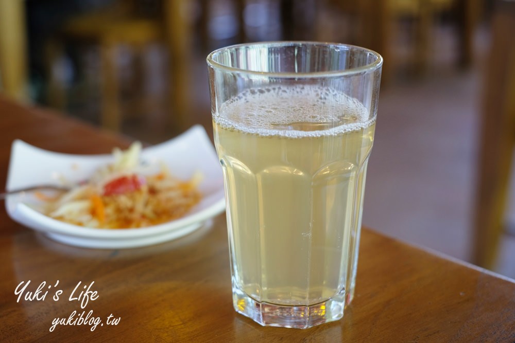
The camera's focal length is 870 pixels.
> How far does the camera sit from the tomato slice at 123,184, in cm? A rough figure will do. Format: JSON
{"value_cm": 60}
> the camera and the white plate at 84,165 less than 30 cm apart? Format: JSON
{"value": false}
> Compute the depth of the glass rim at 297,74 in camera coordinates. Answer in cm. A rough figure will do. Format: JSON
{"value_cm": 45}
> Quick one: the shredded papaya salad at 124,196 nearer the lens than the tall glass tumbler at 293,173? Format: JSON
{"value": false}
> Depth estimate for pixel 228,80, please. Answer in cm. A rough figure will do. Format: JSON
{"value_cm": 48}
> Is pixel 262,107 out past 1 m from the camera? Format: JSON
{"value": false}
